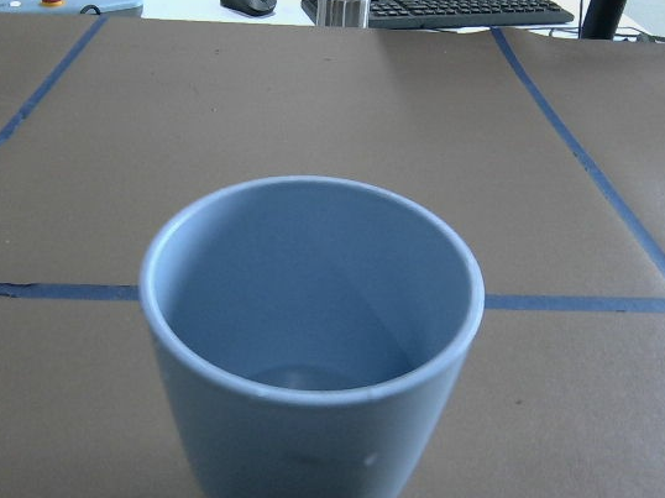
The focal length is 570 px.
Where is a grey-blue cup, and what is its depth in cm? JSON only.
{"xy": [312, 303], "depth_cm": 18.6}
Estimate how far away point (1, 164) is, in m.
0.36
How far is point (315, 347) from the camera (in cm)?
19.6
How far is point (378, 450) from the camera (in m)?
0.13
